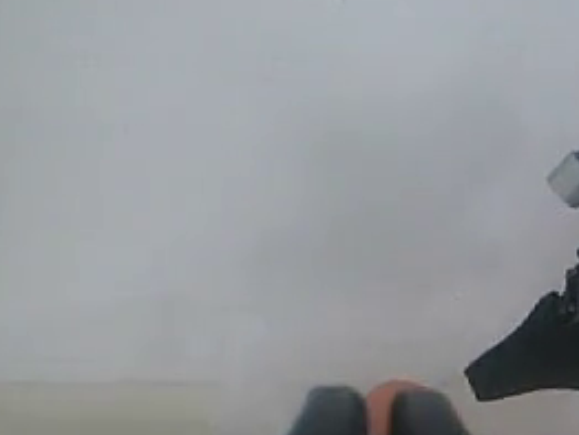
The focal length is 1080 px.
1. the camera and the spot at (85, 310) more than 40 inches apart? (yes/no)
No.
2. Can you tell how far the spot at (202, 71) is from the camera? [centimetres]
63.4 centimetres.
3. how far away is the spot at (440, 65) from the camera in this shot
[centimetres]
65.9 centimetres.
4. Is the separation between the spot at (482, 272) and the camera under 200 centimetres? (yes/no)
Yes.
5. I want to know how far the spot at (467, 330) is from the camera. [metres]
0.728 metres.
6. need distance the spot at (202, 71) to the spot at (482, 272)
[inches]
9.1 inches.
